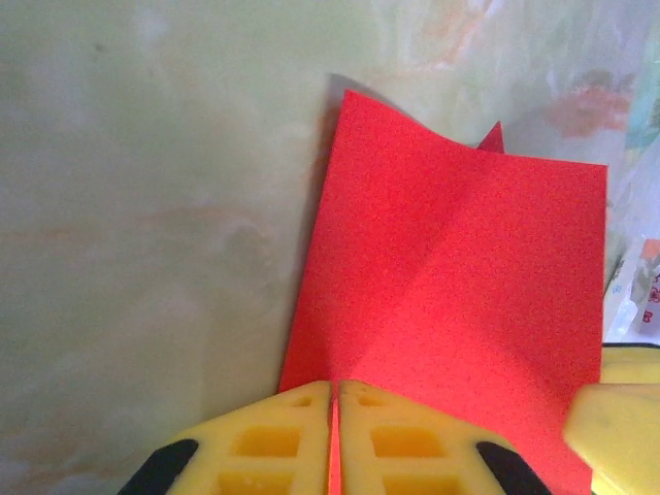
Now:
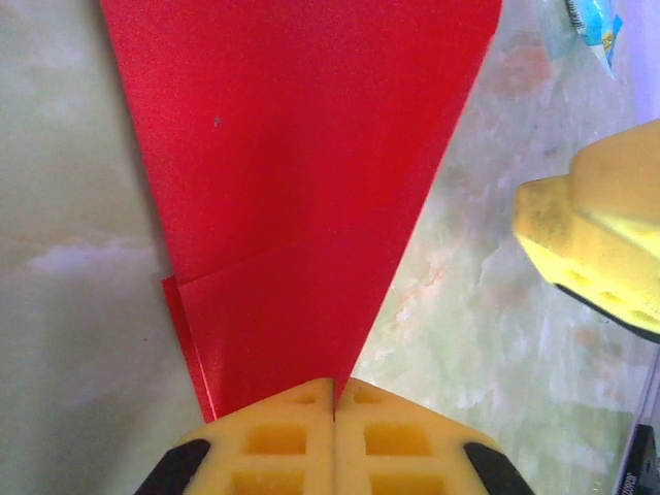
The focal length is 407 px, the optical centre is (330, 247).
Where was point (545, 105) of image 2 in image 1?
[610, 210]
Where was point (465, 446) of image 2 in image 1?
on the gripper
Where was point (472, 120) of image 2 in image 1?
hidden
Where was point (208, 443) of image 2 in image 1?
on the gripper
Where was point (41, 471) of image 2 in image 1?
out of view
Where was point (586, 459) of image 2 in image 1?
out of view
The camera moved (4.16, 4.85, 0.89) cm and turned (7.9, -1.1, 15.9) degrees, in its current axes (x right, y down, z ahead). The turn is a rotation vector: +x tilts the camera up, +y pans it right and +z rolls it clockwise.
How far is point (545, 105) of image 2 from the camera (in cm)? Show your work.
In image 1: (610, 210)
Lens distortion: small
Corrected for the turn = (610, 210) rotated by (-7.9, 1.1, -15.9) degrees = (604, 189)
Shift in y = 189 - 105 = 84 px
Pixels from centre = 189 - 247 = -58 px
Depth = (focal length * move down - pixels from centre * move ahead) / shift = (407 * 4.85 - (-58) * 0.89) / 84 = (1973.95 - (-51.62)) / 84 = 2025.57 / 84 = 24.1 cm
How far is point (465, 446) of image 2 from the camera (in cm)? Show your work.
In image 1: it moves with the camera, so can't triangulate
Estimated depth: about 6.2 cm
